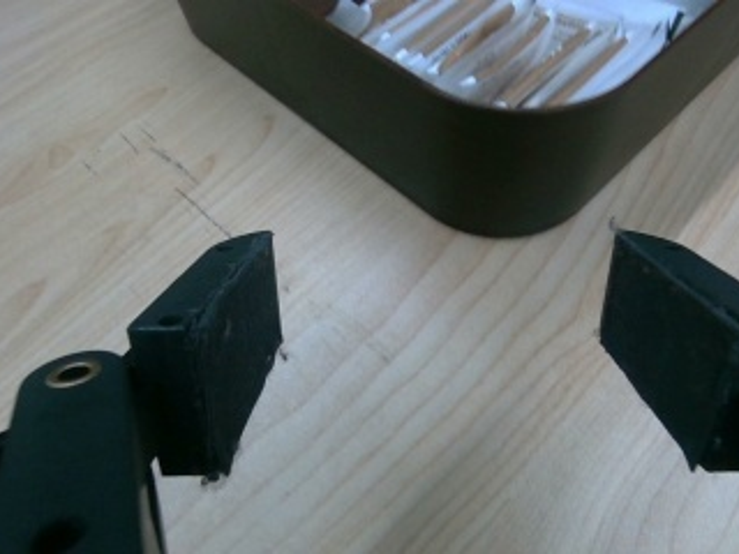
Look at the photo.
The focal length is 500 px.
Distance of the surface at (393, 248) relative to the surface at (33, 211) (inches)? 6.2 in
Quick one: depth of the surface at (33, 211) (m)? 0.224 m
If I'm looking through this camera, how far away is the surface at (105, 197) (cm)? 22.3 cm
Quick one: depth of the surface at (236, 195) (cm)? 21.5 cm
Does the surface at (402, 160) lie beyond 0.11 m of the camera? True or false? true
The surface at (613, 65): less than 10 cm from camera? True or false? false
